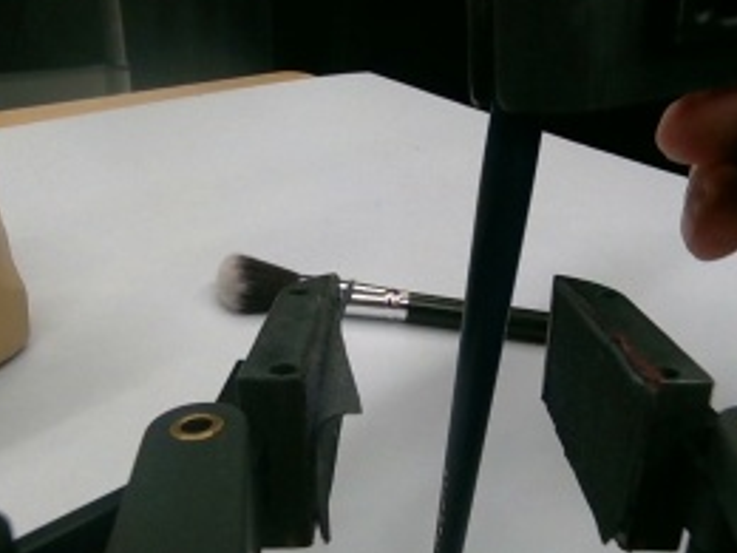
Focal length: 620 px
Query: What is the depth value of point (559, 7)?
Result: 75 mm
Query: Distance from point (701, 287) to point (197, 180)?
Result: 281 mm
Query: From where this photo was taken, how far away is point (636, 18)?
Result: 77 mm
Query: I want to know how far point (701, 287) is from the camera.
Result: 307 mm
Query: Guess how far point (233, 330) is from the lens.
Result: 242 mm
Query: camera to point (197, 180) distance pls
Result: 362 mm
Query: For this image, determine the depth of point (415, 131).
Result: 475 mm
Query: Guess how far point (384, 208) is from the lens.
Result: 350 mm
